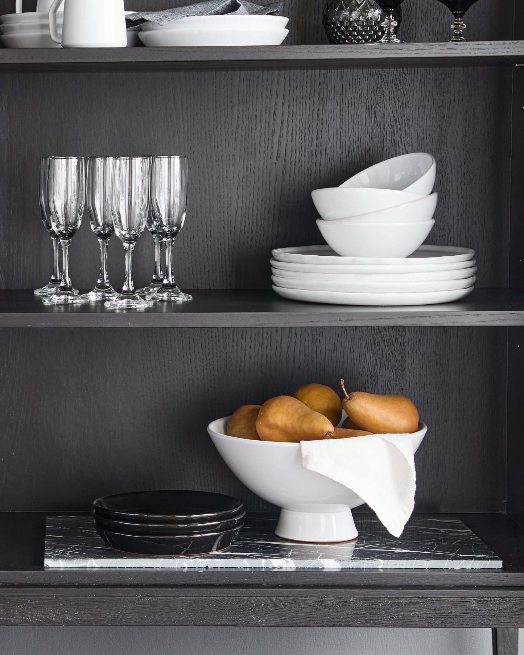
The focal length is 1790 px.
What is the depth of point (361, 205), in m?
2.37
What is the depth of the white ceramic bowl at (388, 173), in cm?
247.8
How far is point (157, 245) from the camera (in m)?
2.46
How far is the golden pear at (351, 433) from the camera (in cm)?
235.3
